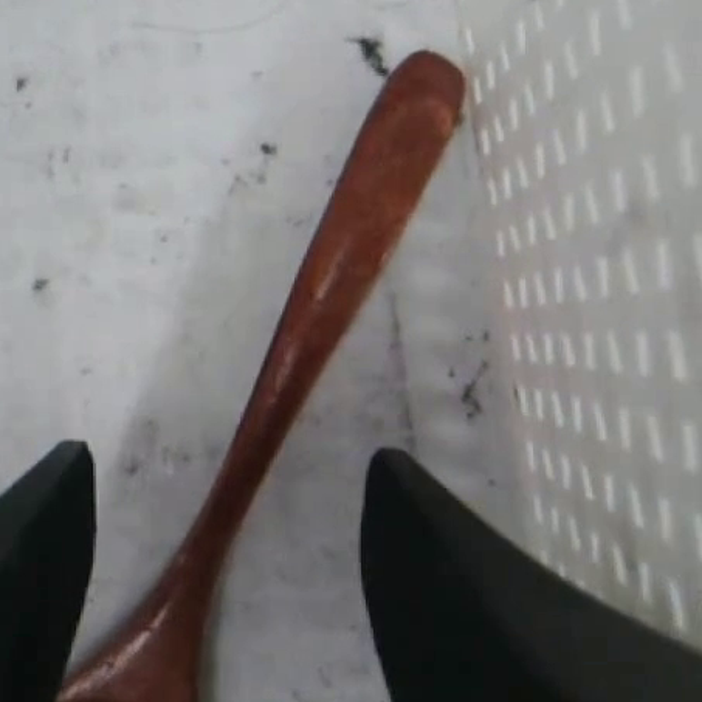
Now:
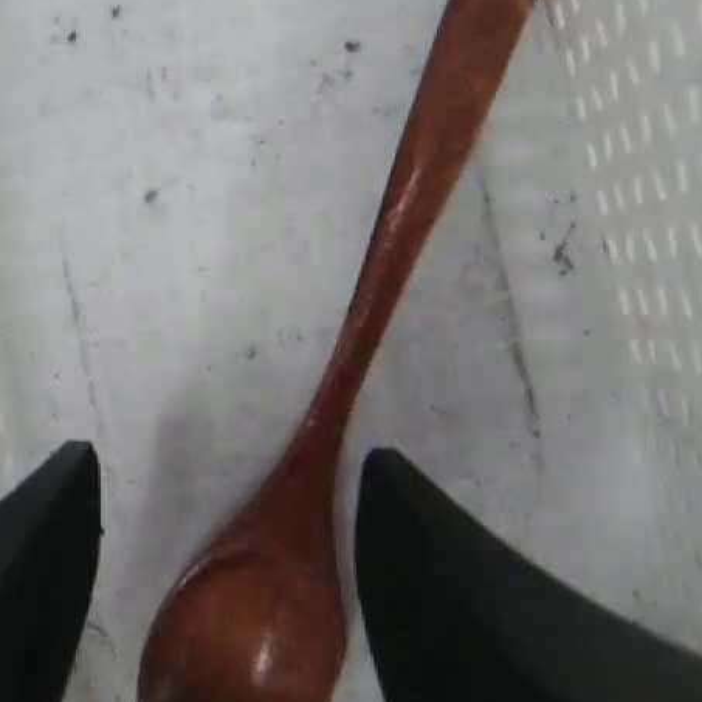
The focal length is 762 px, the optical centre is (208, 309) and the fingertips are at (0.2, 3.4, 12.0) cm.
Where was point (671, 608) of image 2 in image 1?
out of view
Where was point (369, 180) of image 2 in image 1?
[273, 292]
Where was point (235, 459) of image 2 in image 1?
[102, 585]
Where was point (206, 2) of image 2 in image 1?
[121, 83]
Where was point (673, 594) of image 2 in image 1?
out of view
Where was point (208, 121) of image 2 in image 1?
[109, 211]
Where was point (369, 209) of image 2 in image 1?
[273, 326]
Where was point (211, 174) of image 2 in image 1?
[107, 268]
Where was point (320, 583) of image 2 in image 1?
out of view
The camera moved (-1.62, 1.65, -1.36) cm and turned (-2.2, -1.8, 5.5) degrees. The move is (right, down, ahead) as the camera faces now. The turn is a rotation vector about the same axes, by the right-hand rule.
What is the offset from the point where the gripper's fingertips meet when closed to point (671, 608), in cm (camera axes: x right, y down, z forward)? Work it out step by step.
Match in image 1: out of view, so can't triangulate
Depth ≈ 15.2 cm
Right of the camera ≈ 9.1 cm
Down from the camera ≈ 5.9 cm
Offset = (right, down, depth) - fingertips = (9.1, 5.9, 15.2) - (0.2, 3.4, 12.0) = (8.9, 2.5, 3.2) cm
If I closed now, would that point be between the fingertips? no
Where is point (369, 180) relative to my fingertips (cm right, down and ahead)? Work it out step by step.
Match in image 1: (273, 292)
Lens distortion: small
With the camera's turn undone = (273, 292) rotated by (2.2, 1.8, -5.5) degrees = (294, 255)
Shift in x = 294 - 369 = -75 px
Pixels from centre = 294 - 208 = 86 px
Depth = (focal length * move right - pixels from centre * move ahead) / shift = (762 * (-1.62) - 86 * (-1.36)) / (-75) = (-1234.44 - (-116.96)) / (-75) = -1117.48 / (-75) = 14.9 cm
Right of the camera = (x - centre x) * depth / focal length = (369 - 208) * 14.9 / 762 = 3.1 cm
Down from the camera = (y - centre y) * depth / focal length = (180 - 309) * 14.9 / 762 = -2.5 cm
Offset = (right, down, depth) - fingertips = (3.1, -2.5, 14.9) - (0.2, 3.4, 12.0) = (2.9, -5.9, 2.9) cm
If I closed now, would that point be between the fingertips? no
